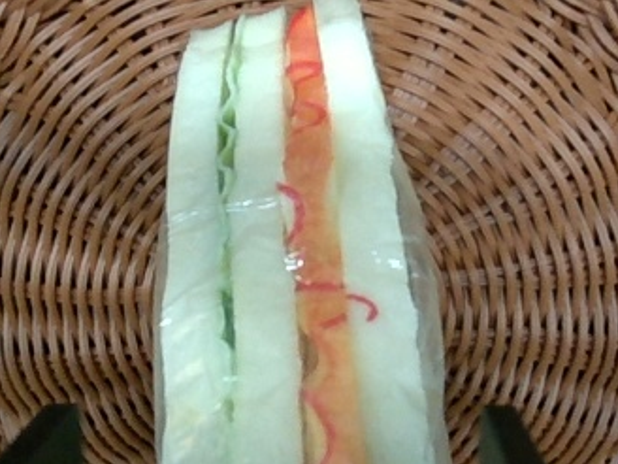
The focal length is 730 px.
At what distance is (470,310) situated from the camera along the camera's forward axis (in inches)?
8.63

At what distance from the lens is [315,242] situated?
141 mm

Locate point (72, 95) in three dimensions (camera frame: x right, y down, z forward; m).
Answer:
(-0.068, -0.040, 0.212)

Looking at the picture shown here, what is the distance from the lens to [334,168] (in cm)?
14.7

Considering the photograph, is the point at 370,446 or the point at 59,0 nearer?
the point at 370,446

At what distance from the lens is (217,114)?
0.161 m

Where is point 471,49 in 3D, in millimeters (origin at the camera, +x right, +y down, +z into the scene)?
(46, -51, 201)

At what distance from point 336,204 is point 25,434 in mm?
72

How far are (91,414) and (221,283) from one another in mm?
117

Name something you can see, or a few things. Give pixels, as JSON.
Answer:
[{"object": "clear-wrapped triangular sandwich", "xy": [298, 351]}]

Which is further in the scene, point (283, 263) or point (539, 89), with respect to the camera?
point (539, 89)

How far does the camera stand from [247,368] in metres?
0.132

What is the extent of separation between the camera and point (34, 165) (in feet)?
0.718

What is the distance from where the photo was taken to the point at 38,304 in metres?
0.228

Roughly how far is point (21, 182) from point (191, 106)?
0.082 metres

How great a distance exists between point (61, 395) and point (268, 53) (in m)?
0.134

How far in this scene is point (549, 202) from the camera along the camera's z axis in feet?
0.682

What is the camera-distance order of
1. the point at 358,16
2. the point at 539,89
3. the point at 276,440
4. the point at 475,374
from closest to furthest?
the point at 276,440, the point at 358,16, the point at 539,89, the point at 475,374
